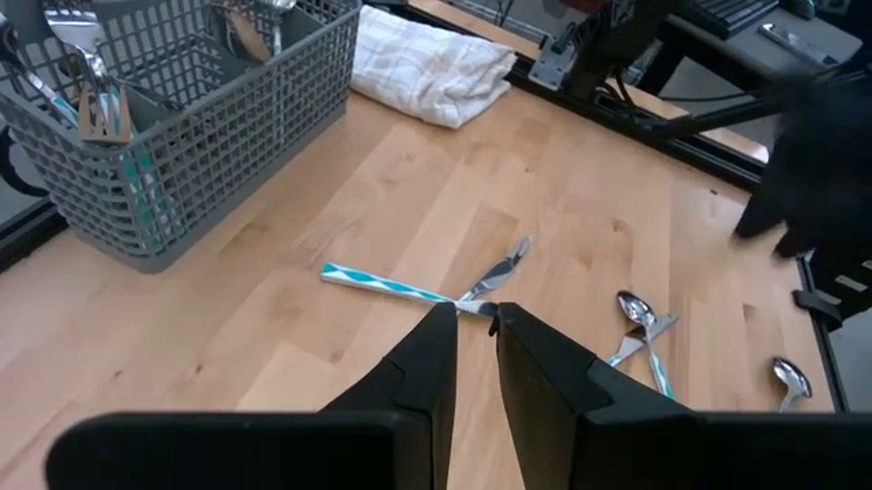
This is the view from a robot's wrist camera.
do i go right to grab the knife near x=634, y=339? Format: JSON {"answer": true}
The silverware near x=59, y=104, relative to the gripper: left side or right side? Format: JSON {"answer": "left"}
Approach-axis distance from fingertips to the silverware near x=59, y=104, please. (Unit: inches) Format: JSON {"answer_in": 8.1}
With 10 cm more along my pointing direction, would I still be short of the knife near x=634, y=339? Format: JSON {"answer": true}
